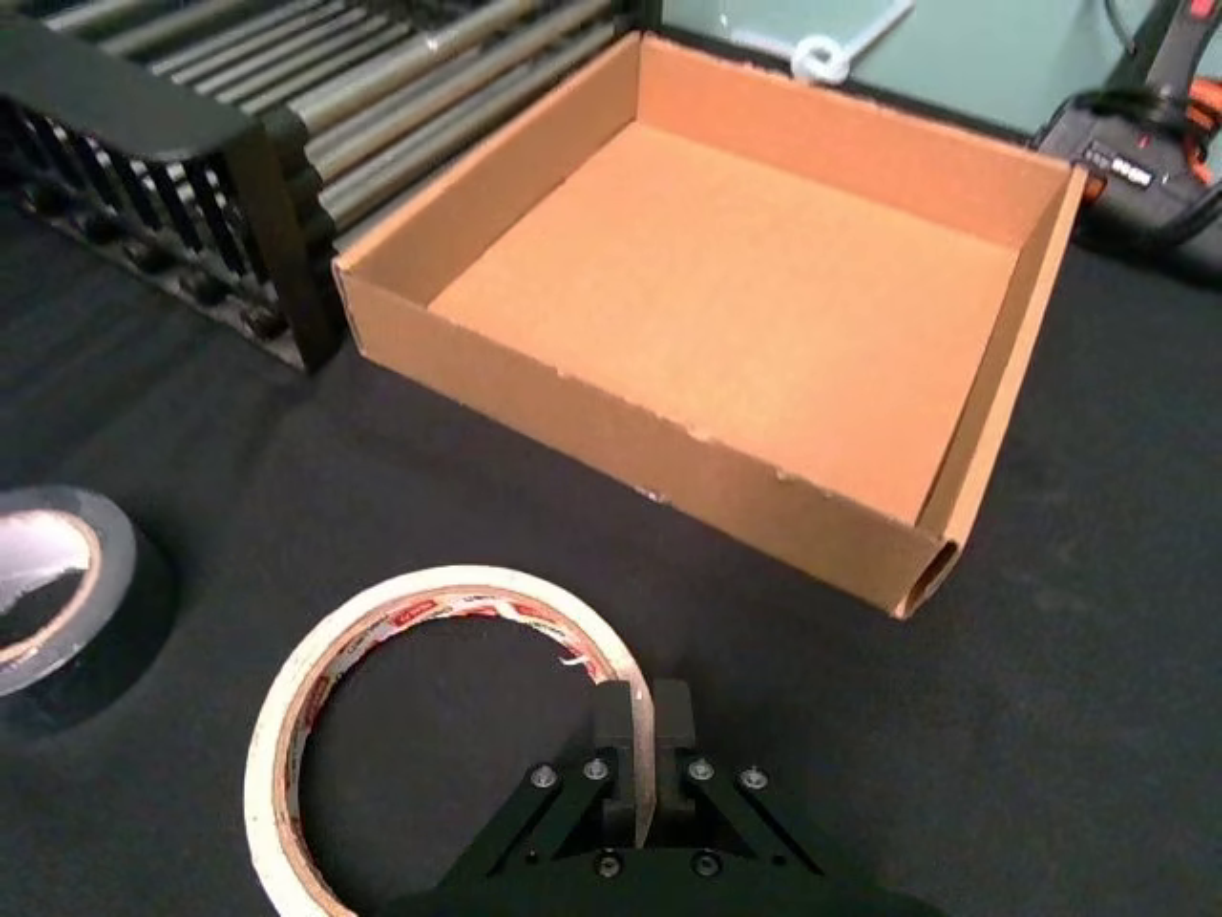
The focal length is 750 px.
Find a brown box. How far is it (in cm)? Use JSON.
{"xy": [753, 291], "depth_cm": 29.2}
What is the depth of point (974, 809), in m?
0.179
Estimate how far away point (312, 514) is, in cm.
22.3
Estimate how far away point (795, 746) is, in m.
0.187
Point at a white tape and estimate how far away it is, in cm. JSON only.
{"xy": [401, 602], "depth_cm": 19.4}
